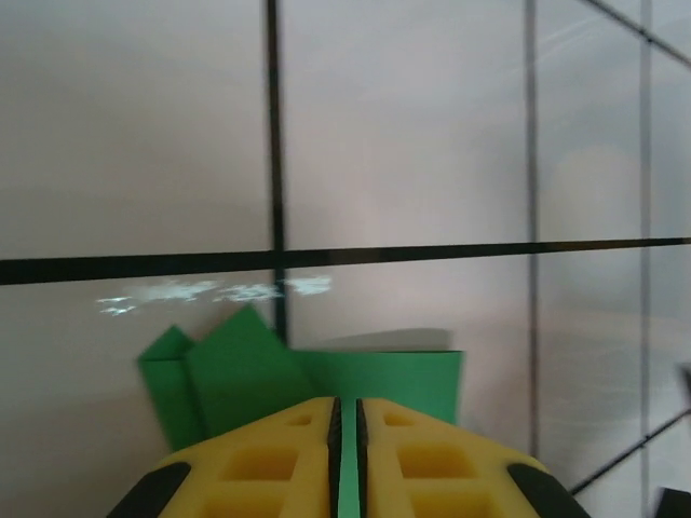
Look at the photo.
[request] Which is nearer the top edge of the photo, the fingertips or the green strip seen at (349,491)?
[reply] The fingertips
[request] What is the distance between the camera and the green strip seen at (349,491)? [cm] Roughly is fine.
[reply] About 10 centimetres
